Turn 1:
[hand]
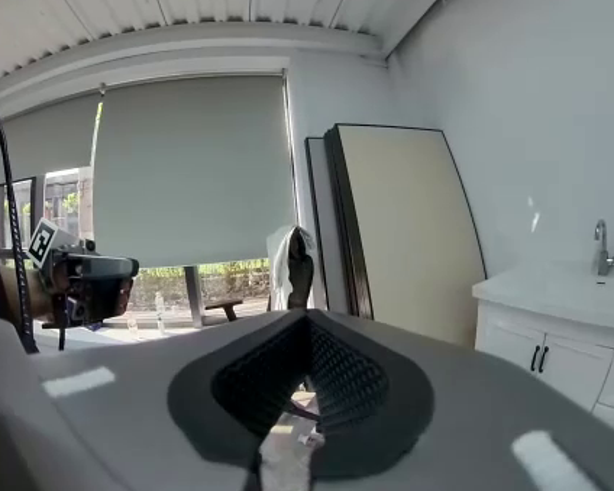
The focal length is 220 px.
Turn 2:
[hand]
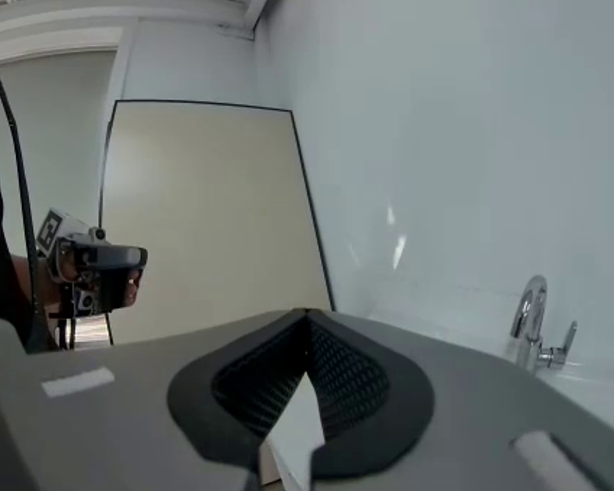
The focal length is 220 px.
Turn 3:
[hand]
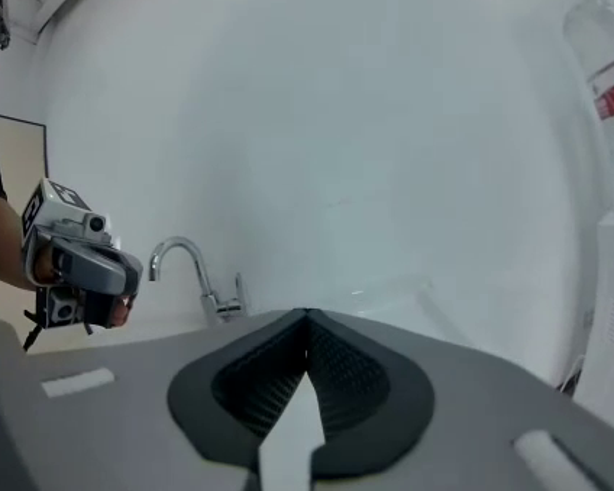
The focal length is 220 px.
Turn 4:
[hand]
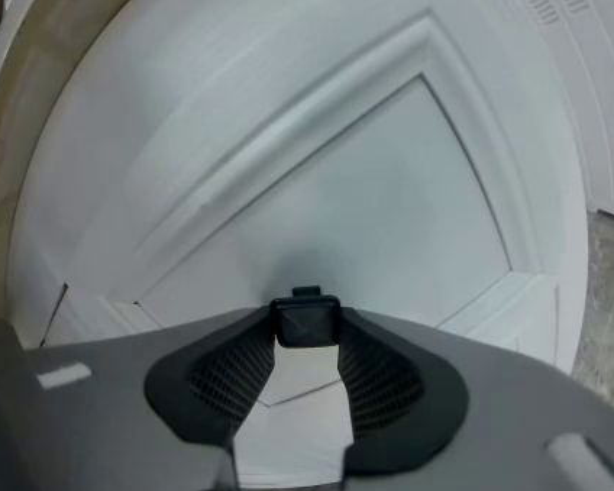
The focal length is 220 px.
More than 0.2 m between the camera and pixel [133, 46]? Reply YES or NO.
YES

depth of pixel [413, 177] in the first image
About 1.27 m from the camera.

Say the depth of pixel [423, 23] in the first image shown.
1.13 m or so.

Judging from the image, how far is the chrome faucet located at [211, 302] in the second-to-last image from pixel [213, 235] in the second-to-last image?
Somewhere around 0.17 m.

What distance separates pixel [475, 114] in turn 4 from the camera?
I'd say 0.44 m.

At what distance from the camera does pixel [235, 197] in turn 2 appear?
Close to 0.89 m.

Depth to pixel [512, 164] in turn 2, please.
The camera is 0.34 m from pixel [512, 164] in turn 2.

